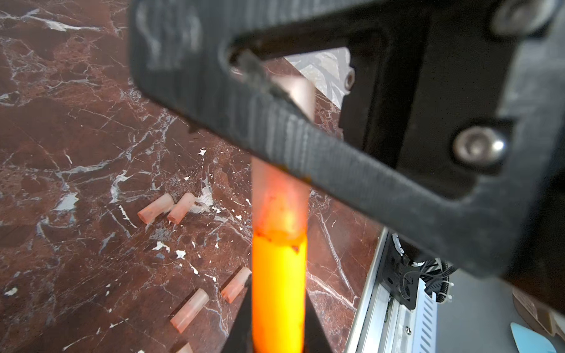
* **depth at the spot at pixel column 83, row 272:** 195 mm
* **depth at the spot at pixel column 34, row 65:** 272 mm
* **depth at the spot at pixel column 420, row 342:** 313 mm
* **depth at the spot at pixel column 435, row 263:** 401 mm
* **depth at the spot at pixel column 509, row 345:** 387 mm
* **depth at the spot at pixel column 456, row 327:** 357 mm
